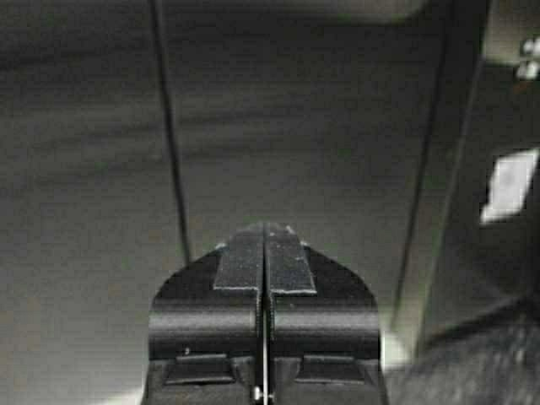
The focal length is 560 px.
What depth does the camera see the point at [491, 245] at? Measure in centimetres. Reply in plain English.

The point at [491, 245] lies at roughly 111.7 cm from the camera.

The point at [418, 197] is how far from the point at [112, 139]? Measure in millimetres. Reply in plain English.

The real-world distance between the point at [112, 139] and the point at [418, 197] is approximately 584 mm.

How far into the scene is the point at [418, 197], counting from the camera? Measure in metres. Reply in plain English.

The z-distance from the camera to the point at [418, 197] is 1.060 m.

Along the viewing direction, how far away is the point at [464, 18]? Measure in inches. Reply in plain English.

The camera is separated from the point at [464, 18] by 32.9 in.

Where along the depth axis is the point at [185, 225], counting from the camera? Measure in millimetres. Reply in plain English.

The range from the camera to the point at [185, 225] is 885 mm.

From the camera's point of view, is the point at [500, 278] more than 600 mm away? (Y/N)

Y

